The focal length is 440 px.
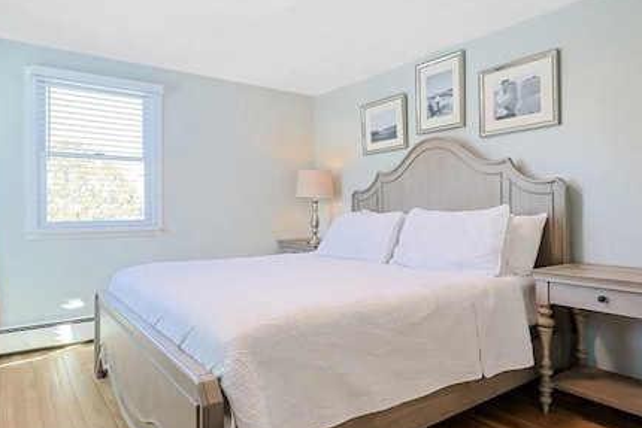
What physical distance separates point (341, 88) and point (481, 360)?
3209 mm

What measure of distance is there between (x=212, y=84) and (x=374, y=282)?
2.93m

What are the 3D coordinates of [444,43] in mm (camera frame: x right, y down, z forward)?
(924, -1264, 3212)

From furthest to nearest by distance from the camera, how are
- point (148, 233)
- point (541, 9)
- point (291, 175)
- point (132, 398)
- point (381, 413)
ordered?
point (291, 175) → point (148, 233) → point (541, 9) → point (132, 398) → point (381, 413)

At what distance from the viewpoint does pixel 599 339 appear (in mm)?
2393

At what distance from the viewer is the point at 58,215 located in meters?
3.68

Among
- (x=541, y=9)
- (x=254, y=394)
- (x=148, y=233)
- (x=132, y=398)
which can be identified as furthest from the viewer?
(x=148, y=233)

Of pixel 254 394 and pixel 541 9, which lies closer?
pixel 254 394

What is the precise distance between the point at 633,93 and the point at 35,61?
4062 millimetres

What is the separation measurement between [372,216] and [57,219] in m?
2.44

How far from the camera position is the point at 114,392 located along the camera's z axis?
2522 millimetres

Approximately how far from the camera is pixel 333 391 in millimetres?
1544

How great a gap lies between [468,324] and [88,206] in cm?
318

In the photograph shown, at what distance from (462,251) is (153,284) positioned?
1622 mm

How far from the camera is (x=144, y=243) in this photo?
13.1 feet

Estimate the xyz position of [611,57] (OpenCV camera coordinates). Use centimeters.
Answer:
(162, -88, 232)

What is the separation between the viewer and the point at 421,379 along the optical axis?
1.77 metres

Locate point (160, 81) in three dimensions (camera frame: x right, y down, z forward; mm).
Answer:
(-1376, -1160, 4044)

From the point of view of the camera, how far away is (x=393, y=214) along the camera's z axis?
321cm

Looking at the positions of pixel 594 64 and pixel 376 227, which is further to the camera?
pixel 376 227

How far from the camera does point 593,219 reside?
241cm

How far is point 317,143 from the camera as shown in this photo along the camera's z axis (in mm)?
4839

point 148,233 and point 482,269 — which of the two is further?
point 148,233
